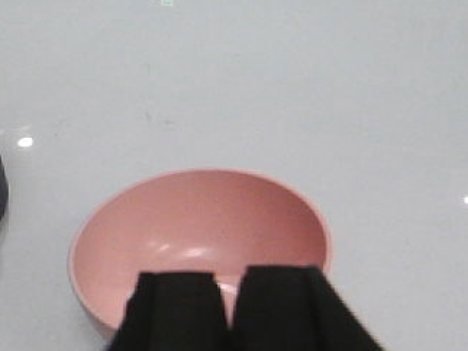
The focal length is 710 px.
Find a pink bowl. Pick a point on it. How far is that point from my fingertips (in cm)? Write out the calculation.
Where the fingertips would meet: at (231, 324), depth ~ 11.7 cm
Pink bowl: at (219, 221), depth ~ 42.4 cm
Forward = object depth - fingertip depth = 42.4 - 11.7 = 30.7 cm
Right of the fingertips ~ 0.1 cm
Down from the fingertips ~ 2.3 cm
Total distance = sqrt(forward**2 + right**2 + down**2) = sqrt(30.7**2 + 0.1**2 + 2.3**2) = 30.8 cm
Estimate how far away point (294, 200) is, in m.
0.400
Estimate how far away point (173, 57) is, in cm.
69.6
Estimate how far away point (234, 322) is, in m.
0.096
